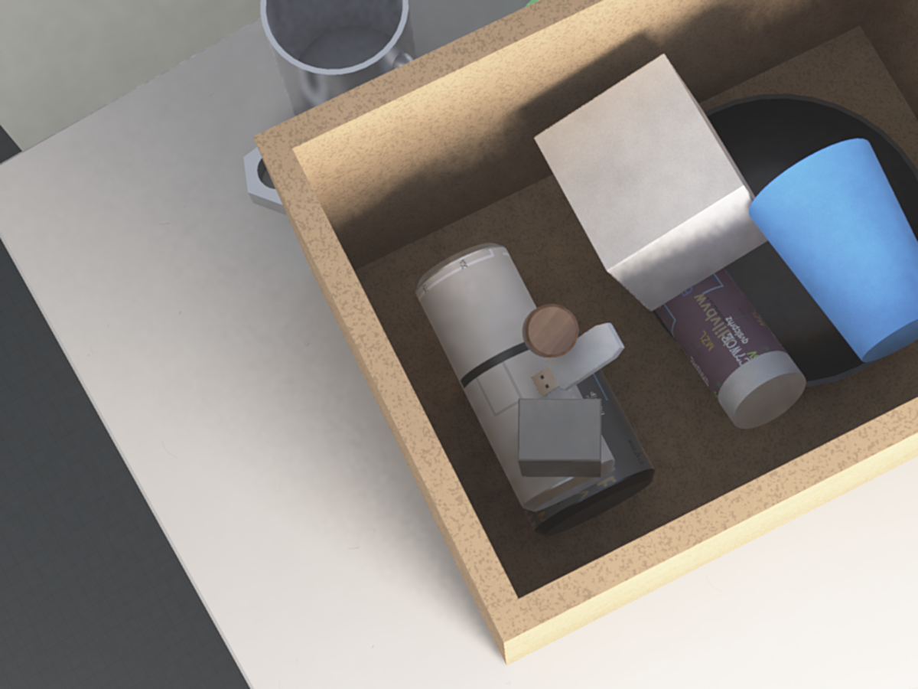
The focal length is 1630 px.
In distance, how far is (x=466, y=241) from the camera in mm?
973

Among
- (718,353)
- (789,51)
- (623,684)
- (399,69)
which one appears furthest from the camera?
(789,51)

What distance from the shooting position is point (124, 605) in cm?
164.4

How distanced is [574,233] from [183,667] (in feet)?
2.741

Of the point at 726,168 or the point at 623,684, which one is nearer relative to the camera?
the point at 726,168

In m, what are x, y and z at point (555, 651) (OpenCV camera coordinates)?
(0.054, 0.172, 0.918)

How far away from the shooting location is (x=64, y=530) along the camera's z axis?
166.4cm

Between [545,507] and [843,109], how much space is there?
297mm

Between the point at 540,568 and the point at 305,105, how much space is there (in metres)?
0.298

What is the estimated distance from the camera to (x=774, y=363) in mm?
829

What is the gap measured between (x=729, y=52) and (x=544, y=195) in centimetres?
13.8

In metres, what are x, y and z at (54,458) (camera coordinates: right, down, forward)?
(-0.416, 0.118, 1.682)

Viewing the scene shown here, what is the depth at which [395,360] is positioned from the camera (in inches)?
28.91

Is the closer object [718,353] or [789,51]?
[718,353]

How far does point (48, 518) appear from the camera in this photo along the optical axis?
1667 mm

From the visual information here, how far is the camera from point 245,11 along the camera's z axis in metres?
1.619

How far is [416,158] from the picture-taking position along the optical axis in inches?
33.40
